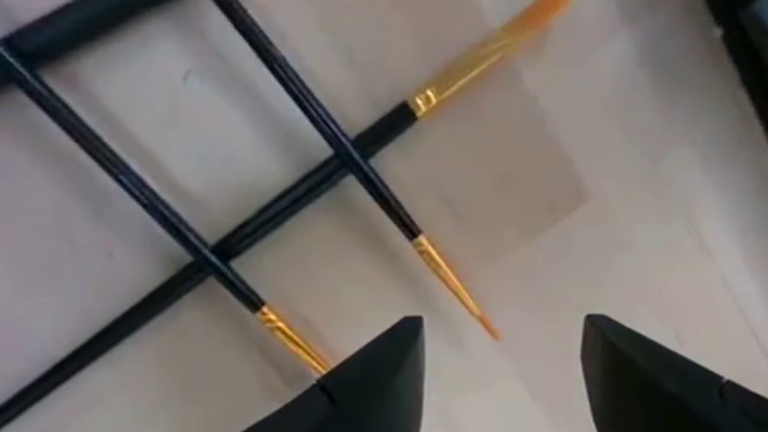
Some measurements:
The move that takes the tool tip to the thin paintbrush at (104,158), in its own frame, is 0.090 meters left, 0.034 meters up and 0.020 meters forward.
